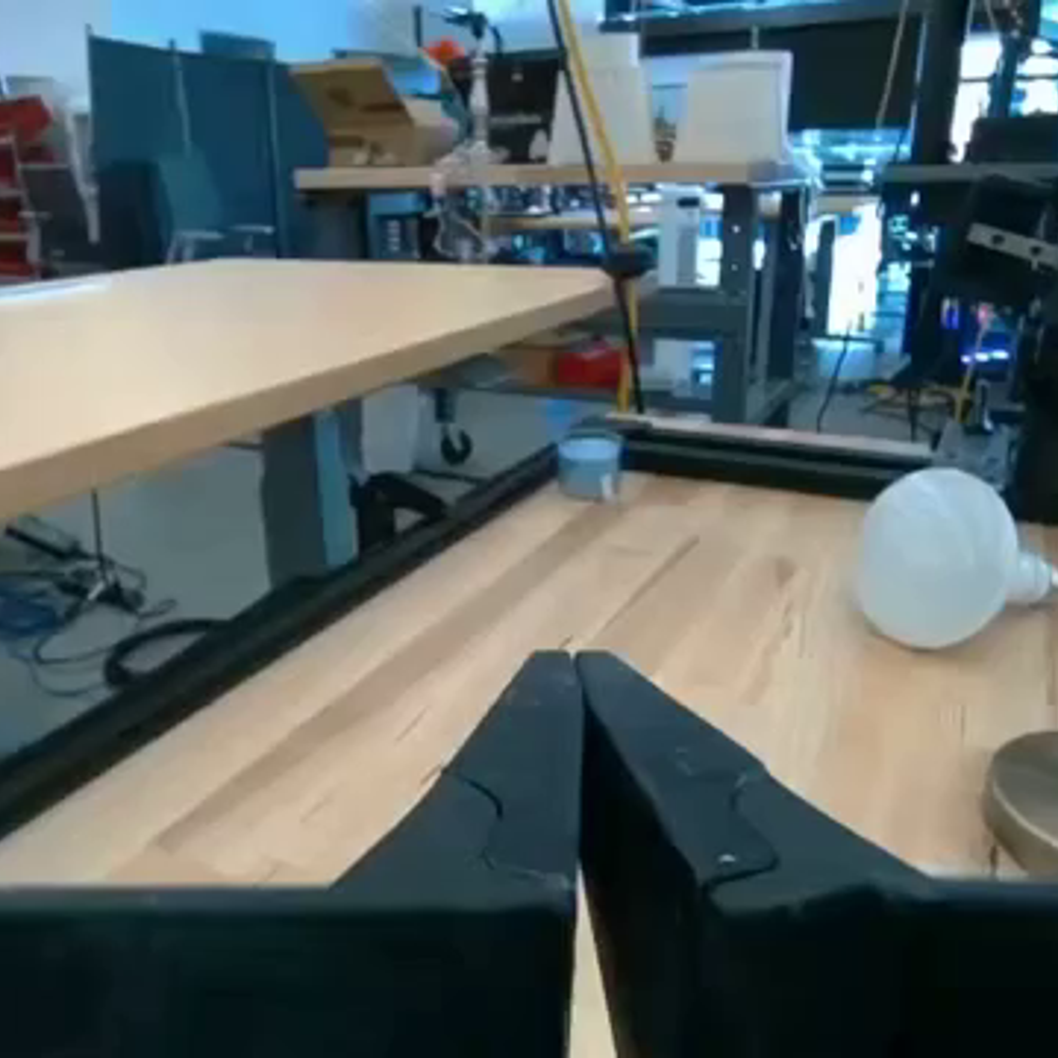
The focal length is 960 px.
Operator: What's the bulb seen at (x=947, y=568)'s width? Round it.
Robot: approx. 3 inches
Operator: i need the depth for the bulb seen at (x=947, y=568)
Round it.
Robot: approx. 19 inches
